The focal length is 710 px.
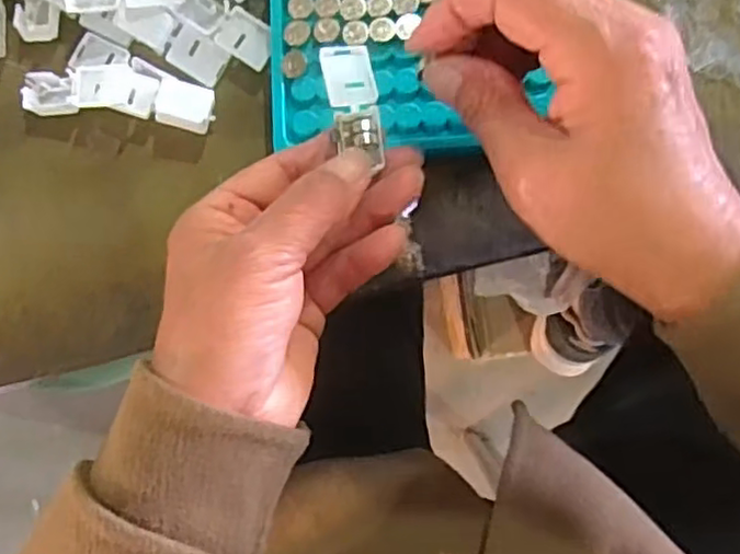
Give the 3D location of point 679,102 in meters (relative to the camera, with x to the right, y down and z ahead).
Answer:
(0.093, -0.053, 0.239)

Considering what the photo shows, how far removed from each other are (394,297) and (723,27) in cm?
24.2

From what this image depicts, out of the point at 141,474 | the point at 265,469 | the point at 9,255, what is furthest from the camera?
the point at 9,255

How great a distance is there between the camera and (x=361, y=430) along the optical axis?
499 millimetres

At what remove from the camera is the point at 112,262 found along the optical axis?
0.33 meters

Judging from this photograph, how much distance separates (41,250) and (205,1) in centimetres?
14.2

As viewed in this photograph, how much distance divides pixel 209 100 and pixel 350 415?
0.850 ft

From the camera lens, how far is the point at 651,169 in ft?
0.78

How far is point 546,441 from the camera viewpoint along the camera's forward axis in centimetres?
40.1

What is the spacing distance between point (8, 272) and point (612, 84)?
0.27 metres

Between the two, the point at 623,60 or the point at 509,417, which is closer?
the point at 623,60

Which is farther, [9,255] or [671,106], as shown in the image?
[9,255]

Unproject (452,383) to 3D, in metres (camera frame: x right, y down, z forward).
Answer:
(0.112, 0.154, 1.031)

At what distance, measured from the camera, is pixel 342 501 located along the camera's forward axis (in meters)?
0.42

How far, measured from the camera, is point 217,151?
33.3 centimetres

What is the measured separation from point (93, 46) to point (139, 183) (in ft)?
0.23

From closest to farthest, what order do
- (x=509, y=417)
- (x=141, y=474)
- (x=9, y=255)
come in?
(x=141, y=474) → (x=9, y=255) → (x=509, y=417)

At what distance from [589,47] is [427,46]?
0.180 ft

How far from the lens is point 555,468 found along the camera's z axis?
38.1cm

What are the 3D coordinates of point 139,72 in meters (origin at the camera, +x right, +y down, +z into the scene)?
(-0.108, -0.096, 0.324)

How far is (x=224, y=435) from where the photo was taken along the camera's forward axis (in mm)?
234

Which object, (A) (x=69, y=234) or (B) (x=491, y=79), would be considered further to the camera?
(A) (x=69, y=234)

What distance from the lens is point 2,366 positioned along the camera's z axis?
12.45 inches
